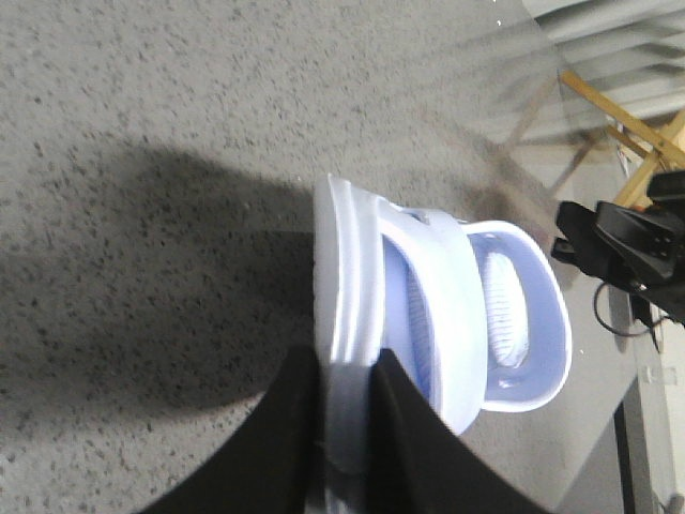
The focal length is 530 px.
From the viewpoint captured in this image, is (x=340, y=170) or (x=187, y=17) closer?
(x=187, y=17)

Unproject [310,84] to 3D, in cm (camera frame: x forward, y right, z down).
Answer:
(30.4, -1.9, -8.7)

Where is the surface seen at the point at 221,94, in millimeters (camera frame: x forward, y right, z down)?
(244, -56, -65)

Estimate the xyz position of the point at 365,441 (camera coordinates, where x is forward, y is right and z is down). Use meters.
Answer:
(0.105, 0.004, 0.041)

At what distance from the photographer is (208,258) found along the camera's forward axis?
0.746ft

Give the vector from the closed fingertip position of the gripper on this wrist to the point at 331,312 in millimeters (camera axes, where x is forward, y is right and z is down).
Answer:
(1, -2, -16)

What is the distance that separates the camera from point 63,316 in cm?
17.5

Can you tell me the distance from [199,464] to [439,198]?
0.954ft

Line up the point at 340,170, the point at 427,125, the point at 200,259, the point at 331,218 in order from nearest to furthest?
the point at 331,218, the point at 200,259, the point at 340,170, the point at 427,125

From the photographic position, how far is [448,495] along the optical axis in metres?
0.07

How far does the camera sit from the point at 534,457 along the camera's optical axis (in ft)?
1.90

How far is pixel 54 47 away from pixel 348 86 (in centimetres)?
18.9

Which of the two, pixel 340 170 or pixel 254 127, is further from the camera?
pixel 340 170

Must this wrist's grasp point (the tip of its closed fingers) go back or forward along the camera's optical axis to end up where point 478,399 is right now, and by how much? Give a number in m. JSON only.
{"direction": "forward", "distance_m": 0.066}

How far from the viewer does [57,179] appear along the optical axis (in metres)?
0.18

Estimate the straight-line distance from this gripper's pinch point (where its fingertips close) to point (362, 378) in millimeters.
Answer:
13

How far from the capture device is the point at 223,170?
9.44 inches

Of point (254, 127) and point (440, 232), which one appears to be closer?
point (440, 232)

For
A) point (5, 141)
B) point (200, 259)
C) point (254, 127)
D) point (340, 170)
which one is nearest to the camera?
point (5, 141)

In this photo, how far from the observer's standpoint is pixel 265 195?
0.862 ft

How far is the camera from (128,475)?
18.8 cm

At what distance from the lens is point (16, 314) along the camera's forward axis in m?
0.16

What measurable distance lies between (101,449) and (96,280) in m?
0.06

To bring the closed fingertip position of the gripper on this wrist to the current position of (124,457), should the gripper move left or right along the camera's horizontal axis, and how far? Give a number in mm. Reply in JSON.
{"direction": "left", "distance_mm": 77}

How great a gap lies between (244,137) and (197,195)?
4.4cm

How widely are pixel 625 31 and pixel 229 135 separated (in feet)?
3.06

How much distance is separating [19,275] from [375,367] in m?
0.12
